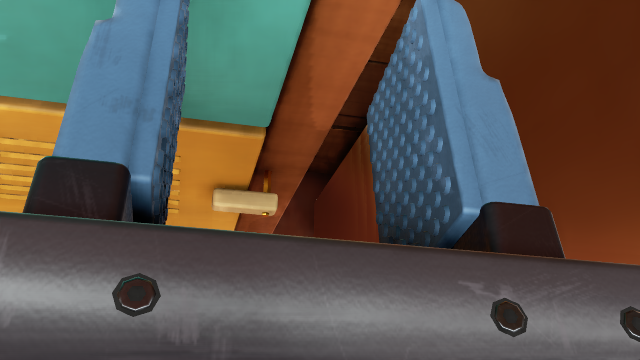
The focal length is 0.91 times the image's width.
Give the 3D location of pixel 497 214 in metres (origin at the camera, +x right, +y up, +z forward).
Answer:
(0.026, -0.005, 0.086)

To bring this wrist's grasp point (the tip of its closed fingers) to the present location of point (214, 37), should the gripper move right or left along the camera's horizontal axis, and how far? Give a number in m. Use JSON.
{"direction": "left", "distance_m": 0.040}

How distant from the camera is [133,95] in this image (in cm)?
8.5

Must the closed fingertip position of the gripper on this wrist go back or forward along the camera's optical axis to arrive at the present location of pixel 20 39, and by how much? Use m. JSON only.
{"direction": "forward", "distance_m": 0.135}

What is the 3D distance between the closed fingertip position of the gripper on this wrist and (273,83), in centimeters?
16.8

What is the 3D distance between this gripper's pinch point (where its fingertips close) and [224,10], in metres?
0.125

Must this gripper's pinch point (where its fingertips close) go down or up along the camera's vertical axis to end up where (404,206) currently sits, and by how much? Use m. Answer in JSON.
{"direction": "down", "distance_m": 0.035}

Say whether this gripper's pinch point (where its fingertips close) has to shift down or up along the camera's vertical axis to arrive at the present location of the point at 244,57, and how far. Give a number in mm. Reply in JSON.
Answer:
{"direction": "up", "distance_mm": 28}

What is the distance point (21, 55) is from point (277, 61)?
120 millimetres

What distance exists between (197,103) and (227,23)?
0.075 metres

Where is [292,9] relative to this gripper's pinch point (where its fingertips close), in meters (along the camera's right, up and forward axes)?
(-0.005, 0.040, 0.112)

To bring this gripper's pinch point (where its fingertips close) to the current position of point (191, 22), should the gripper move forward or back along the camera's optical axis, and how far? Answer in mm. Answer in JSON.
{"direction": "forward", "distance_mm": 121}

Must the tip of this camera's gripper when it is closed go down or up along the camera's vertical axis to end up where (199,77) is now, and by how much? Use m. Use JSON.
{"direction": "up", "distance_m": 0.021}

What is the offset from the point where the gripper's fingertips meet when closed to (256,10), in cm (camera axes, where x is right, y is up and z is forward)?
(-2.0, 4.0, 11.3)

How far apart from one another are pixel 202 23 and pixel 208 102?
0.069 metres

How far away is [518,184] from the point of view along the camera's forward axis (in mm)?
92

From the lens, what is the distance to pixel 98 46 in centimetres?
8.9

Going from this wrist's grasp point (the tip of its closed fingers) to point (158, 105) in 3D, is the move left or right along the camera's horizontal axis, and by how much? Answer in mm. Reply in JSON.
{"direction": "left", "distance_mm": 17}

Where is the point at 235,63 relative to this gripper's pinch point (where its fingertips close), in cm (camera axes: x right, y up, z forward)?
(-3.4, 2.6, 15.0)

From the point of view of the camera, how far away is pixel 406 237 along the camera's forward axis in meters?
0.108
